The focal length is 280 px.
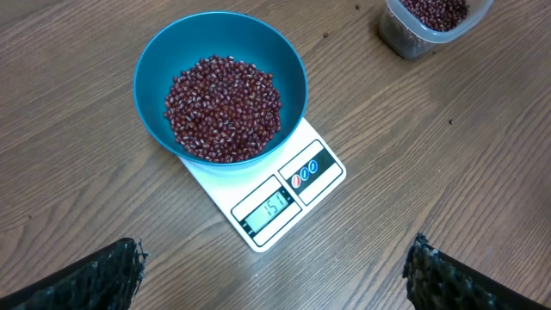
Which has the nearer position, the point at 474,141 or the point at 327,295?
the point at 327,295

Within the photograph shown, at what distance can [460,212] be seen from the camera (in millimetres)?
378

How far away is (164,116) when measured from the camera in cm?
30.4

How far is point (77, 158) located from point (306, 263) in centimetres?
30.1

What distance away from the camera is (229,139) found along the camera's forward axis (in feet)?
0.990

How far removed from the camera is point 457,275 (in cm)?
7.1

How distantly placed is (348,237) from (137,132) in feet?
0.967

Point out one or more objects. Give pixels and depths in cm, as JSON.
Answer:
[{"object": "blue bowl", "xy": [288, 64], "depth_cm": 30.4}, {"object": "scale", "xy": [318, 168], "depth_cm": 34.9}]

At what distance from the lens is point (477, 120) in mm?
424

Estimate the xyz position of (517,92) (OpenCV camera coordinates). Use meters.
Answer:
(0.392, -0.104, 0.450)

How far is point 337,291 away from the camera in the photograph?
328 mm

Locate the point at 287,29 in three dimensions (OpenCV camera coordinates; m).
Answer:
(0.016, -0.192, 0.424)

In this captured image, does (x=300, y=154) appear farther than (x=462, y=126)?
No

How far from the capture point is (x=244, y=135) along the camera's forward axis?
0.307 meters

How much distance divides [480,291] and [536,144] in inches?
20.10

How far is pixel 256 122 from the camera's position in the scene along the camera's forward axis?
31.6 cm

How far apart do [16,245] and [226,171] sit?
236 mm

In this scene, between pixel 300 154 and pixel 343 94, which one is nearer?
pixel 300 154
